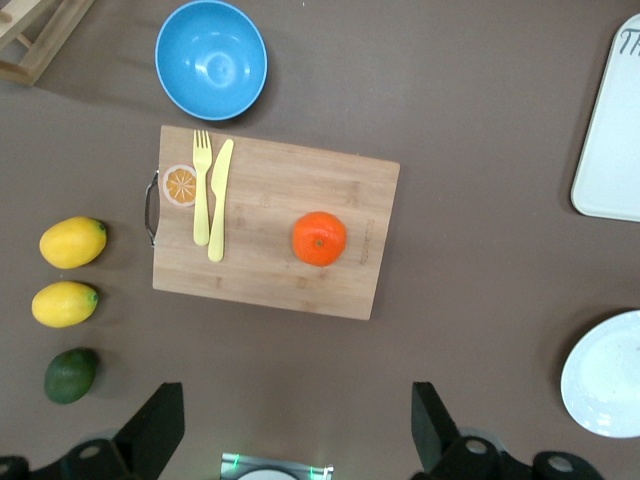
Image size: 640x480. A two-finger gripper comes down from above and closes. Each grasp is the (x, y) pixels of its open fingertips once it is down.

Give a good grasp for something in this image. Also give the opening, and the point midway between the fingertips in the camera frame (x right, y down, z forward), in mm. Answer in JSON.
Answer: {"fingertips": [[50, 277], [88, 325]], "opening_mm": 88, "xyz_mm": [-374, 85, 567]}

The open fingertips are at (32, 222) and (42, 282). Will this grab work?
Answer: No

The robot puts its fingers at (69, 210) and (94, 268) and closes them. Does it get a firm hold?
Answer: Yes

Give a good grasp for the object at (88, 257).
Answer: [[63, 213], [92, 268]]

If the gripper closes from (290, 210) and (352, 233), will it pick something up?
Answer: No

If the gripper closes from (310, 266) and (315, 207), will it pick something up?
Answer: Yes

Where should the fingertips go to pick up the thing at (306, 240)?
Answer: [[287, 238], [352, 237]]

